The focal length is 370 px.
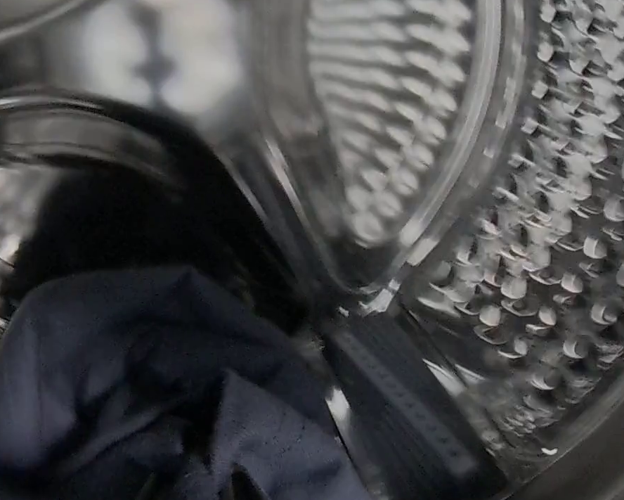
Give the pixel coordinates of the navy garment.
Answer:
(110, 365)

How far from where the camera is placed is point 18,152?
159mm

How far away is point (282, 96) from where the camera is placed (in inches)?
8.02

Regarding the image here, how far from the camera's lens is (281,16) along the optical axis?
0.175 m

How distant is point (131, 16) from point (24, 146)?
9.5 centimetres

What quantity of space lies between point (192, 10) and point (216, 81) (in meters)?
0.039

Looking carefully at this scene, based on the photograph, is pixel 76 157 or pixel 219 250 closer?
pixel 76 157

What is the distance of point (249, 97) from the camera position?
7.66 inches

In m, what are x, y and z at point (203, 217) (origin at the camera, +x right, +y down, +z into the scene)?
(-0.068, -0.021, 0.227)

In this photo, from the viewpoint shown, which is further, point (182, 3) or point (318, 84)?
point (318, 84)

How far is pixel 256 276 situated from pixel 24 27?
214mm

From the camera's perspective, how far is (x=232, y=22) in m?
0.165

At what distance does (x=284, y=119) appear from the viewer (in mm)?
212

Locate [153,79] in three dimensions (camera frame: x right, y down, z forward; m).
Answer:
(-0.077, -0.090, 0.167)

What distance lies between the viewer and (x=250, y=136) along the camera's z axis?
0.207 meters

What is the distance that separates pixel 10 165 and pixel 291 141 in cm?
17.1

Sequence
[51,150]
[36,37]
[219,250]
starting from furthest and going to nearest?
[219,250]
[51,150]
[36,37]

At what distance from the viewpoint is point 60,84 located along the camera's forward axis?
5.87 inches
